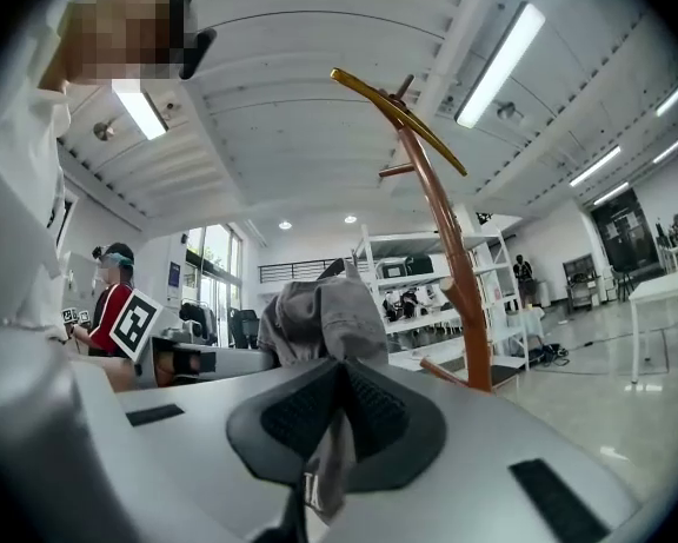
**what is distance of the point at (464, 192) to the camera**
About 273.6 cm

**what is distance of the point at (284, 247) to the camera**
About 841.2 cm

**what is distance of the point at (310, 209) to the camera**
About 246.5 cm

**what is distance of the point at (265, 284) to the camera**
About 802.3 cm

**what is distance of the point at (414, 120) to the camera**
About 31.6 cm

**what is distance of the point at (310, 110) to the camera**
About 130.0 cm

